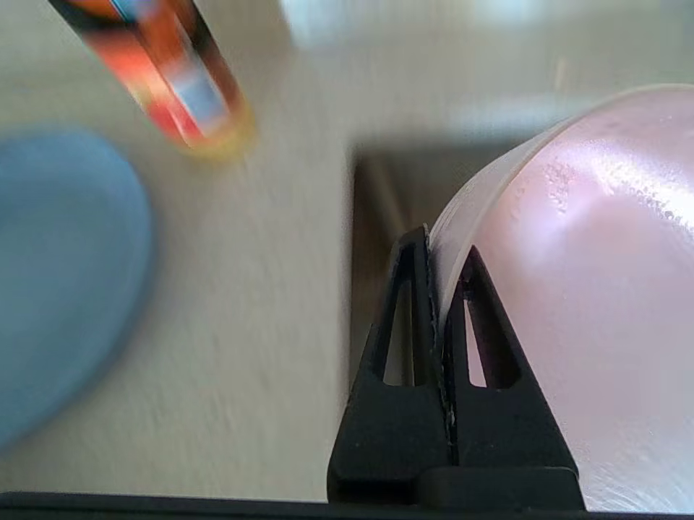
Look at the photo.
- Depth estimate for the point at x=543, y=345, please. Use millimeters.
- The camera sees the point at x=543, y=345 at a depth of 157 mm.
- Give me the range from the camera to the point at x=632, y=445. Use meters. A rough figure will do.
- The estimated depth of the point at x=632, y=445 from the camera is 0.15 m.
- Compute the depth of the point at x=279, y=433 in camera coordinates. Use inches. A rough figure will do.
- Seen from the camera, the point at x=279, y=433 lies at a depth of 9 in.
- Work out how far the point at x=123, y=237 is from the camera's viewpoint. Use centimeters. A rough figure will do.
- Looking through the camera, the point at x=123, y=237 is about 28 cm away.
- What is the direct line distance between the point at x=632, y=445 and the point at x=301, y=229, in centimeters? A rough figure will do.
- Taking depth into account, the point at x=632, y=445 and the point at x=301, y=229 are 19 cm apart.
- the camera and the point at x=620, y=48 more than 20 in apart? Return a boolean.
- false
